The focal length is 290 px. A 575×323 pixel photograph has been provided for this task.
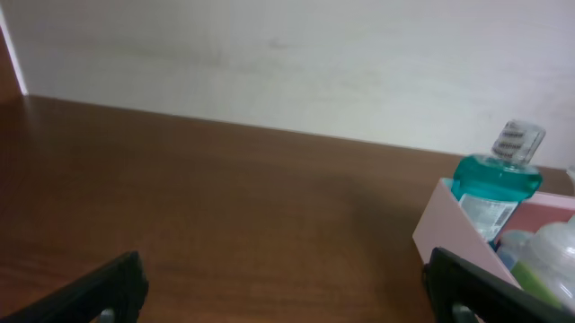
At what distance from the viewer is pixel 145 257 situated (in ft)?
0.98

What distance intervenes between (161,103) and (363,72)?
0.42 metres

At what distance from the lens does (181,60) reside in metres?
0.56

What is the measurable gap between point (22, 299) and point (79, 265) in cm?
4.5

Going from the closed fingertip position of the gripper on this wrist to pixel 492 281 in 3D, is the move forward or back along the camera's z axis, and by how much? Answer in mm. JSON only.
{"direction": "back", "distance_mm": 26}

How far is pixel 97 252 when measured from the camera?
0.970ft

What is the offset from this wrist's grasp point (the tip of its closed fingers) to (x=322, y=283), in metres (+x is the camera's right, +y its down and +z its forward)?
(0.037, 0.092, 0.206)

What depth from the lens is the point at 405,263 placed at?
34.3cm

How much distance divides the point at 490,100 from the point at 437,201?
0.38 m

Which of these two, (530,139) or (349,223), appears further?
(349,223)

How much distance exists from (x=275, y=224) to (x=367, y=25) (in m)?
0.40

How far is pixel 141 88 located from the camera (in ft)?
1.95

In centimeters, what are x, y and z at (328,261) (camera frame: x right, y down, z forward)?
(4.5, 11.2, 32.9)

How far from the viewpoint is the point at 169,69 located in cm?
57.4

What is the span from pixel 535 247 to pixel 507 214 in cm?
9.3

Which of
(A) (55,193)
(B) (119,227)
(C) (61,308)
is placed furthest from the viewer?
(A) (55,193)

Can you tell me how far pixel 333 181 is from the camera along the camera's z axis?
479 millimetres

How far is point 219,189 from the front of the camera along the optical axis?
41.7 cm

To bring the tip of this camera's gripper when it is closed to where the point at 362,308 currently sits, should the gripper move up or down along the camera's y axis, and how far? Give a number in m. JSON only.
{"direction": "down", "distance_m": 0.109}

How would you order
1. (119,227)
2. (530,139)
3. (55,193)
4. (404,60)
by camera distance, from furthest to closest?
(404,60) → (55,193) → (119,227) → (530,139)

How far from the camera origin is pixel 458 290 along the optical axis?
77mm

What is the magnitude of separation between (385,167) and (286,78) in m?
0.26

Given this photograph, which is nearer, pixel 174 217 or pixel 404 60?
pixel 174 217

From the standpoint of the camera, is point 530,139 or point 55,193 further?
point 55,193

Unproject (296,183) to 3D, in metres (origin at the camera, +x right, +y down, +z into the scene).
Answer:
(0.012, 0.033, 0.458)

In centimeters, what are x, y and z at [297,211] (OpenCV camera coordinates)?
(1.3, 6.7, 39.8)

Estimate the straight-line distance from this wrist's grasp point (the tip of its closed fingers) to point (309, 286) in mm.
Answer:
223
